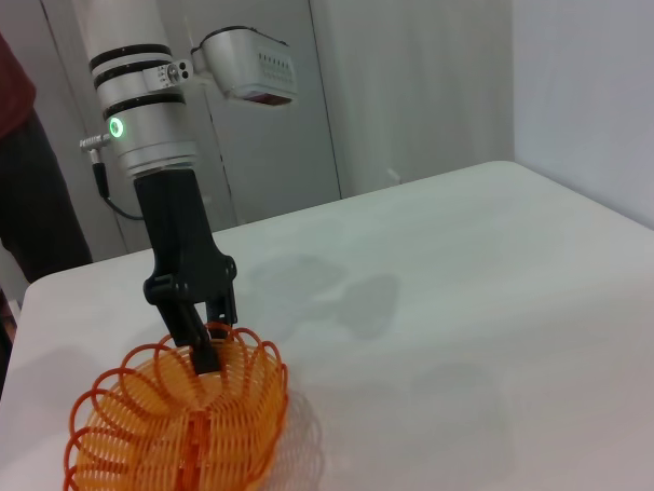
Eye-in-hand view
Need the closer of the spot at pixel (386, 37) and the basket at (176, 440) to the camera. Answer in JSON.
=> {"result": "basket at (176, 440)"}
Find the distance between the spot at pixel (495, 52) and the camera. Report lengths in m. Answer in JSON.
=> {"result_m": 1.031}
Between the spot at pixel (259, 230) and the spot at pixel (630, 455), which is nearer the lens? Answer in JSON.
=> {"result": "spot at pixel (630, 455)"}
